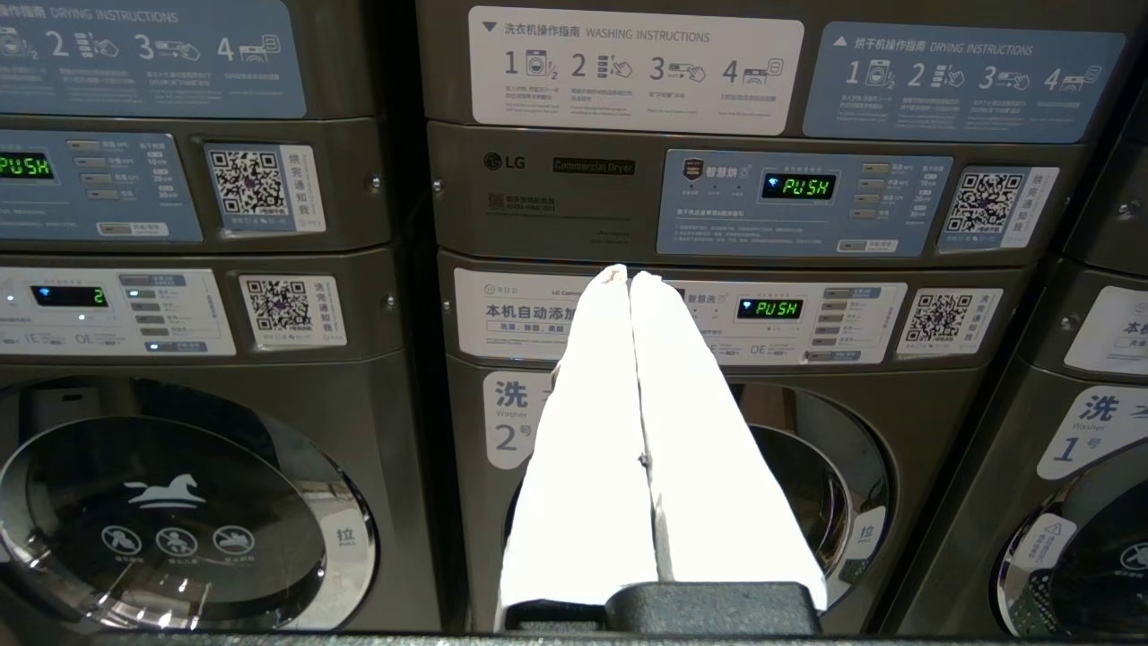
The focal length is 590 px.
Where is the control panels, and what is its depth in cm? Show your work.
Pixel: (802, 203)
Endpoints: (661, 202), (938, 208)
Size in the image = sqrt((938 - 661)^2 + (208 - 202)^2) = 277 px
True size ≈ 28.1 cm
Distance = focal length * true size / size in the image = 590 * 28.1 / 277 = 59.9 cm
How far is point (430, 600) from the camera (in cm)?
92.3
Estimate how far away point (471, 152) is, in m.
0.548
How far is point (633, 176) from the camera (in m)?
0.556
